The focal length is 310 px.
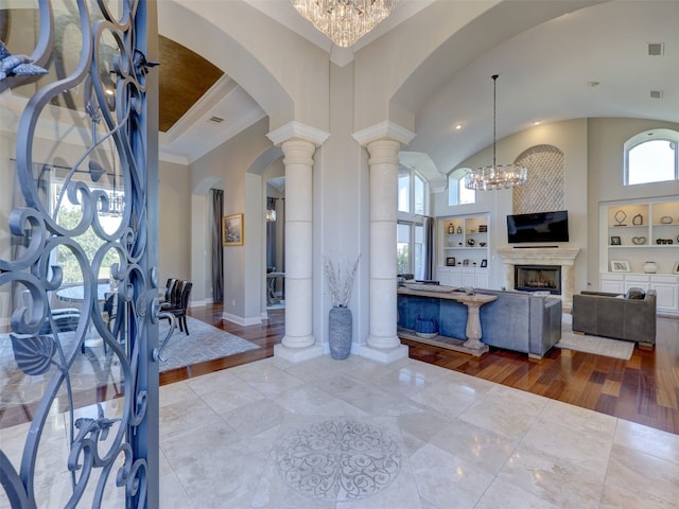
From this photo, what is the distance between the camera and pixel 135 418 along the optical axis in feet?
3.06

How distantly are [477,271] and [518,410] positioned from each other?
7712 mm

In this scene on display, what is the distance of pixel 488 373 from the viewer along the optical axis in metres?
3.45

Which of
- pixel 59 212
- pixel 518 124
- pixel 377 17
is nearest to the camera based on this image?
pixel 59 212

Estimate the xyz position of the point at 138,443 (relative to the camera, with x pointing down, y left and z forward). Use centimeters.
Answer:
(61, 64, 100)

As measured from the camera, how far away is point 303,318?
13.1 ft

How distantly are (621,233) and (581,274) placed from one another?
4.27 feet

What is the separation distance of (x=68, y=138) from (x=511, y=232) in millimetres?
9796

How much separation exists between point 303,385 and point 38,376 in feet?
8.37

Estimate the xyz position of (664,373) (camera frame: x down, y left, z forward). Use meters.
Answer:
(1.32, -3.61, 3.45)

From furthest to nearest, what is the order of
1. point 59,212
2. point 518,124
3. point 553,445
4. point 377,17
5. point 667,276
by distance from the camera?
point 518,124 → point 667,276 → point 377,17 → point 553,445 → point 59,212

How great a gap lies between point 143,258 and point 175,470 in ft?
5.33

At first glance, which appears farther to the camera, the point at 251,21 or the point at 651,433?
the point at 251,21

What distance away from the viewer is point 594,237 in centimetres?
783

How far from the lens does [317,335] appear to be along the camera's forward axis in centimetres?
412

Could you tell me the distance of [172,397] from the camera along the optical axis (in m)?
2.85

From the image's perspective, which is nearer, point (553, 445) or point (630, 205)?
point (553, 445)

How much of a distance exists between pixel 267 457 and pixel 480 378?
2361 mm

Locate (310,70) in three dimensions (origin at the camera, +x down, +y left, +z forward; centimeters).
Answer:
(-236, 37, 398)

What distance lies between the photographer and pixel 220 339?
4727mm

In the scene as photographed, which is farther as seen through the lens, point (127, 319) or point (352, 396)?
point (352, 396)

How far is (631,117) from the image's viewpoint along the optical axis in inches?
285

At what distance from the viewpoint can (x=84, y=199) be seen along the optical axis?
29.4 inches
